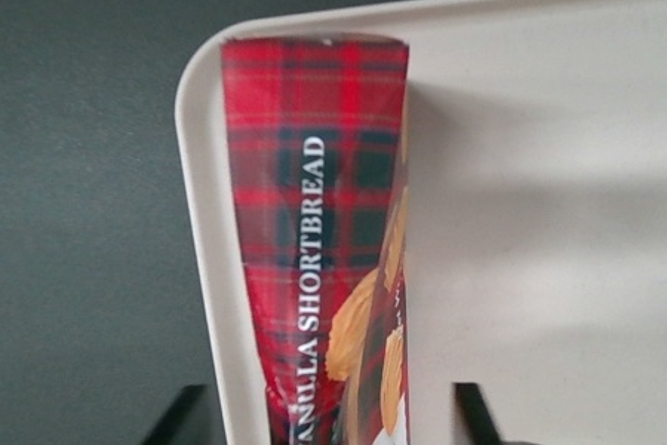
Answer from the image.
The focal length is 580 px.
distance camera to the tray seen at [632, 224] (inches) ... 8.9
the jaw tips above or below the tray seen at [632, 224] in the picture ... below
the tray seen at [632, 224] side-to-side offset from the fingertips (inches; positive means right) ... 4.6
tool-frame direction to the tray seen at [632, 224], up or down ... up
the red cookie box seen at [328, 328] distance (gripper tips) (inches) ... 1.9
